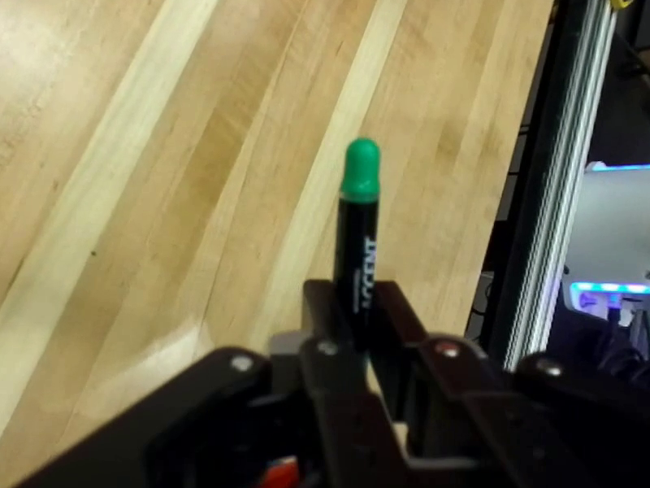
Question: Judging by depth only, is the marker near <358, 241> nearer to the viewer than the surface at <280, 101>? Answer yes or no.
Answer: yes

